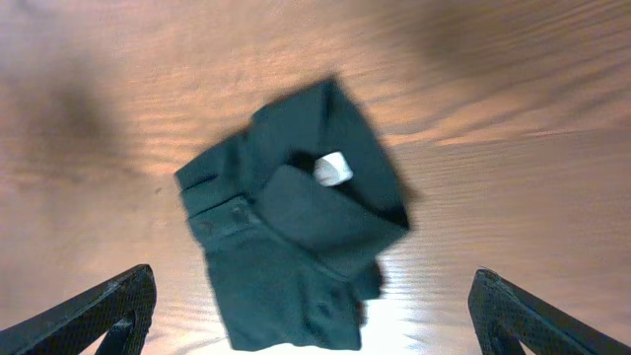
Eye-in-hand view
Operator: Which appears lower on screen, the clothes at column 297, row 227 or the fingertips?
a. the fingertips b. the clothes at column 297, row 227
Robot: a
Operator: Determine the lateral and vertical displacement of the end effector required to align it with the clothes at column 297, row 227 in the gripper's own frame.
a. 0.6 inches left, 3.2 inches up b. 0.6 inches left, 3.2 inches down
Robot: b
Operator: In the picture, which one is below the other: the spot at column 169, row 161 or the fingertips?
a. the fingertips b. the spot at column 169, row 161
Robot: a
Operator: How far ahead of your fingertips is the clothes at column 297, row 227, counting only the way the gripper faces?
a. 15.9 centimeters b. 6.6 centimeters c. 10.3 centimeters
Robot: a
